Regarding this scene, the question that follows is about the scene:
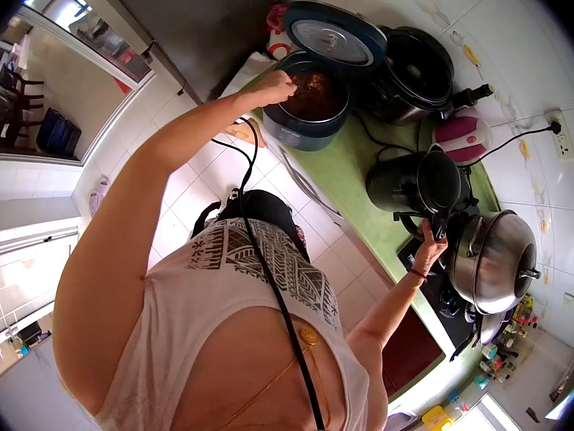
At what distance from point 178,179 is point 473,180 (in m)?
1.508

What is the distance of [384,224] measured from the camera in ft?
2.067

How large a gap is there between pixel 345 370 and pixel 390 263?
0.541 metres

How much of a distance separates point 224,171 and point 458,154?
119.5 centimetres

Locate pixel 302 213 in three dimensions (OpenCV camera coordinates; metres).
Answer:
(0.095, -0.011, 1.359)

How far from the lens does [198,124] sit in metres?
0.283

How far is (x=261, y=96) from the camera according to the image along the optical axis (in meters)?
0.331

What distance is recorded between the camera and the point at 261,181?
1288 millimetres

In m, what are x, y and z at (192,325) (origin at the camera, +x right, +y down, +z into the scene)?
(-0.070, 0.080, 0.137)

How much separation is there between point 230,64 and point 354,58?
85.3 centimetres

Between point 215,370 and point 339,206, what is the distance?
0.569 meters

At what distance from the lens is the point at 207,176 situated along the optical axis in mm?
1307

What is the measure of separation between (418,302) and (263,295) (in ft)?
2.338

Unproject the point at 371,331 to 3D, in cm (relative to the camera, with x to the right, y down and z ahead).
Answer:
(17.5, 23.7, 38.6)

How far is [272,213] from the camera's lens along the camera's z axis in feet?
1.698

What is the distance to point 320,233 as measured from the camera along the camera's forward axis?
136.6 centimetres

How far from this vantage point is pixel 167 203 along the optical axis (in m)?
1.287

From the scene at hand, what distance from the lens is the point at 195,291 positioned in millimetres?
171
